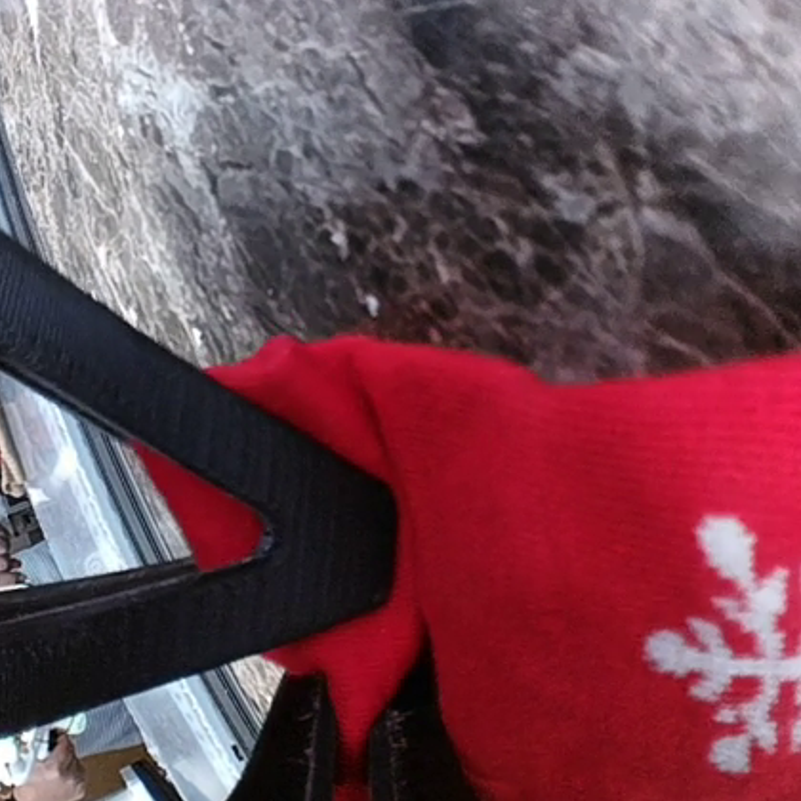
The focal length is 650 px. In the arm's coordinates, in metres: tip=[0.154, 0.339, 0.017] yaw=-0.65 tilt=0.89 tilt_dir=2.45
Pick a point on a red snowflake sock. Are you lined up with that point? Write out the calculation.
Red snowflake sock: at (685, 588)
Where the gripper would land if it went straight down: (388, 665)
Offset right in the image: about 0.041 m
Offset up in the image: about 0.053 m
Image right, in the arm's axes = (cos(yaw), sin(yaw)) = (cos(-0.65), sin(-0.65)) = (0.796, -0.605)
Image up, in the arm's axes = (-sin(yaw), cos(yaw)) = (0.605, 0.796)
Move = offset right * image right + offset up * image up = 0.041 * (0.796, -0.605) + 0.053 * (0.605, 0.796) = (0.065, 0.017) m
Target = tip + move = (0.154, 0.339) + (0.065, 0.017) = (0.219, 0.356) m
Distance to move = sqrt(0.065^2 + 0.017^2) = 0.067 m
Lined up (within 0.02 m)? 0.067 >= 0.02, so no
